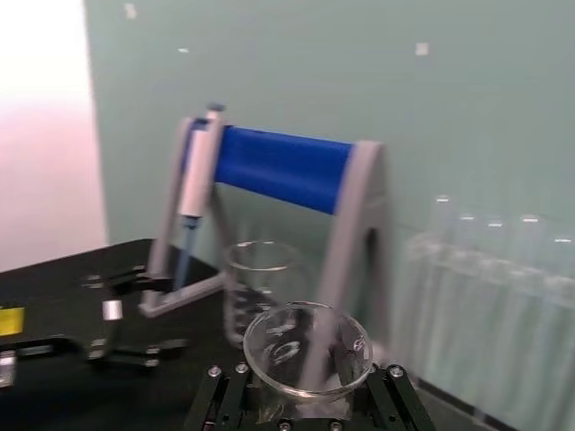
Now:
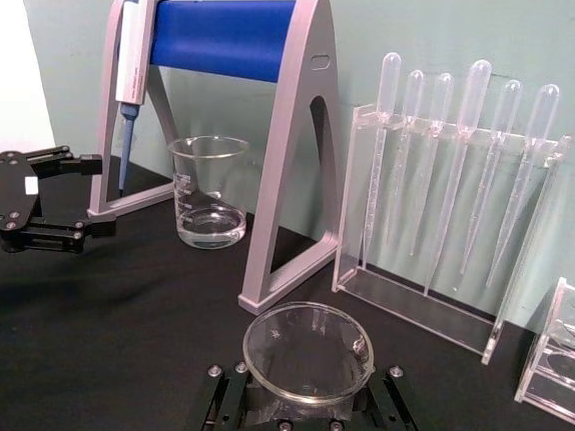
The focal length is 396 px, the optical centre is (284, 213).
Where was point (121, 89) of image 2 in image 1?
[185, 203]
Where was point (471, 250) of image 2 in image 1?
[523, 377]
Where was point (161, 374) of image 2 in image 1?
out of view
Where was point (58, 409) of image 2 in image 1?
out of view
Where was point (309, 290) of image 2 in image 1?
hidden
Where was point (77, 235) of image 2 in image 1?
[151, 362]
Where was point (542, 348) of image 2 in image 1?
out of view
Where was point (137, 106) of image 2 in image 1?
[199, 217]
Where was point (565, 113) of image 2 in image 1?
out of view
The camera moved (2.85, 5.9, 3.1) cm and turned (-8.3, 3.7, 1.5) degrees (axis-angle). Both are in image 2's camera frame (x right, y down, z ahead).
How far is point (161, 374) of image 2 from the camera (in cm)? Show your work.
Match in image 1: out of view, so can't triangulate
Depth ≈ 30.3 cm
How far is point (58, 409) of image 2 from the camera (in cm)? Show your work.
Match in image 1: out of view, so can't triangulate
Depth ≈ 27.1 cm
